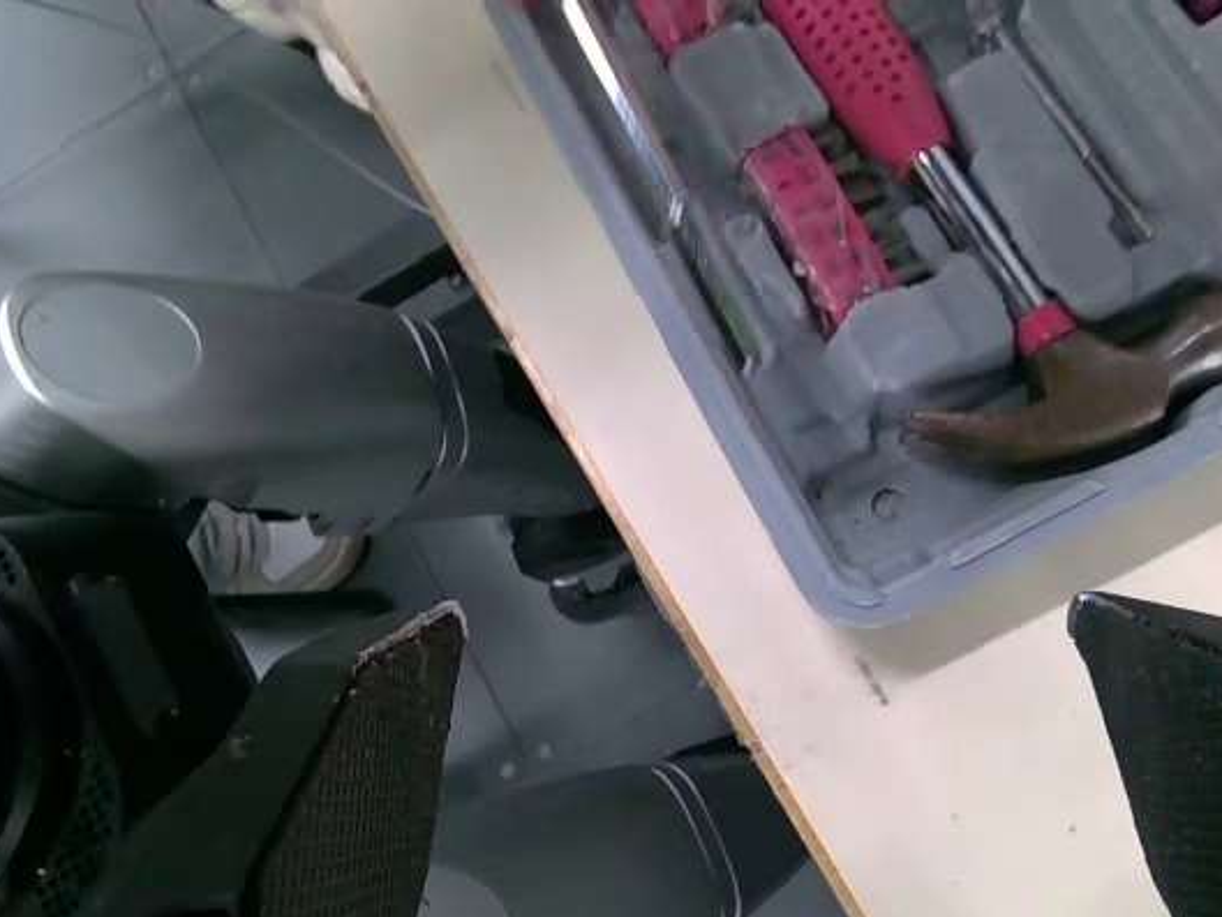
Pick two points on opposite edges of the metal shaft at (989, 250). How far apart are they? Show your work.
Real span: about 4.4 cm
Opposite edges: (918, 154), (1033, 308)
Apparent span = sqrt((1033 - 918)^2 + (308 - 154)^2) = 192 px
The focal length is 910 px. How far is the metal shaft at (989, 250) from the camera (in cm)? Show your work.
Depth = focal length * real span / apparent span = 910 * 4.4 / 192 = 20.9 cm
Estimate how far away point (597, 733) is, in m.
0.891
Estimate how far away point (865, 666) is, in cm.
19.7
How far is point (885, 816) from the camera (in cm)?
19.3
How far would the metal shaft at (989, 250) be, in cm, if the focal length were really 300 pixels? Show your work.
Depth = focal length * real span / apparent span = 300 * 4.4 / 192 = 6.9 cm
